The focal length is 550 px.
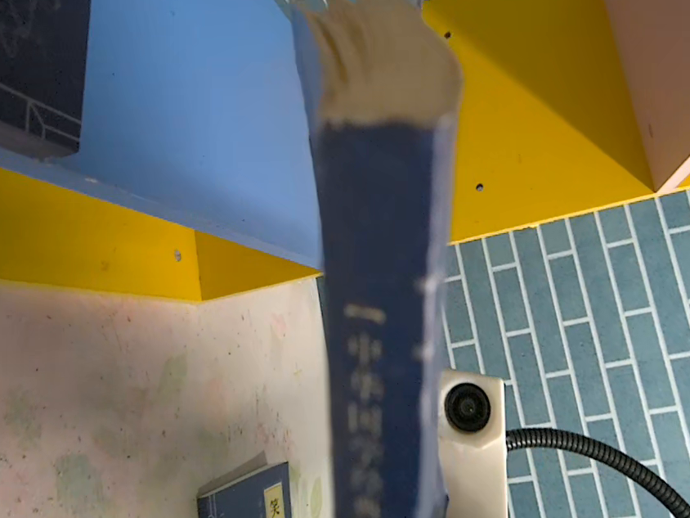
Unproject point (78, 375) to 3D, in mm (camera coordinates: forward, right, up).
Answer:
(373, -172, -70)

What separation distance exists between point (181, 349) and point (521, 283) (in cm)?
50.4

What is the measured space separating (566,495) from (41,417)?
2.215 ft

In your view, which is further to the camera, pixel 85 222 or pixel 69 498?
pixel 85 222

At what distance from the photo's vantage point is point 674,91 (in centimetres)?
31.3

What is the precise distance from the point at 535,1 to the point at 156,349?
402 millimetres

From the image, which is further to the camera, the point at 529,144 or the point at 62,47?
the point at 529,144

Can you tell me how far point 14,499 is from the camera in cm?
31.5

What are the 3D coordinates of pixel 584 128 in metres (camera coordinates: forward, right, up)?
(0.411, 0.186, 0.093)

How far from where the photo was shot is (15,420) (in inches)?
12.80

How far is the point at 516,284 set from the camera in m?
0.794

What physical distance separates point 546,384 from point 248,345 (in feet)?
1.422

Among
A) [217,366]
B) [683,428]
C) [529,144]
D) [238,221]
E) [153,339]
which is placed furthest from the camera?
[683,428]

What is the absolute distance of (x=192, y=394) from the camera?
0.486 metres

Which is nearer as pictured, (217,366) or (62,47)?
(62,47)

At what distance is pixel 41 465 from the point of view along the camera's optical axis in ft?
1.100

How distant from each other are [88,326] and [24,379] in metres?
0.060

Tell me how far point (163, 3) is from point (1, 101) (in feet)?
0.484

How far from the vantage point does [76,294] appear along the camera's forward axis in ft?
1.259

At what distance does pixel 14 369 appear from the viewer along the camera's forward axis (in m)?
0.329

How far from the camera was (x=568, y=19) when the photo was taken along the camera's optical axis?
1.383 ft

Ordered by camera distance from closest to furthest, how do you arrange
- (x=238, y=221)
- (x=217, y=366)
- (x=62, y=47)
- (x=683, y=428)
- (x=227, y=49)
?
(x=62, y=47) → (x=238, y=221) → (x=227, y=49) → (x=217, y=366) → (x=683, y=428)

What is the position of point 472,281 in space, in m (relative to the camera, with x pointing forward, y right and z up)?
(0.816, 0.192, -0.033)
